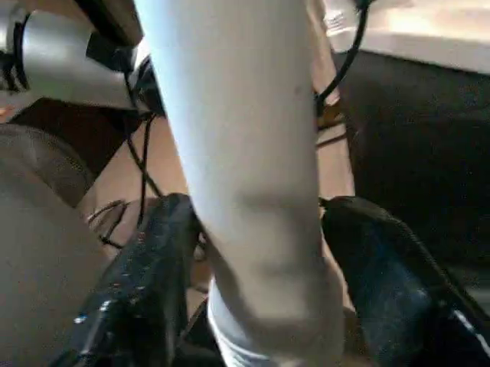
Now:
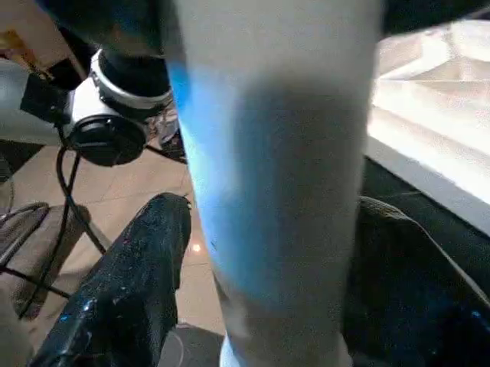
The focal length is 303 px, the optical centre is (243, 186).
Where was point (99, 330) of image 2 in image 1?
on the gripper
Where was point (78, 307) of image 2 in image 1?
on the gripper
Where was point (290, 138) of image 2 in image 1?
out of view
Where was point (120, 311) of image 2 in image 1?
on the gripper
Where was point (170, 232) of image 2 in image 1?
on the gripper
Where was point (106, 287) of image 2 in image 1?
on the gripper
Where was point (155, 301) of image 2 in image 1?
on the gripper
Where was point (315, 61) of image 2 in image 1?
out of view
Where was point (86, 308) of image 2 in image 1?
on the gripper
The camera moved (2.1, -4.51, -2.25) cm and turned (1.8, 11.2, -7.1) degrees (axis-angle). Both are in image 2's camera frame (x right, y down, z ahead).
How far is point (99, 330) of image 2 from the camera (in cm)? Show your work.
In image 1: it moves with the camera, so can't triangulate
Depth by eye ≈ 5.1 cm
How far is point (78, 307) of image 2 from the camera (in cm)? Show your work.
In image 1: it moves with the camera, so can't triangulate
Depth by eye ≈ 5.2 cm
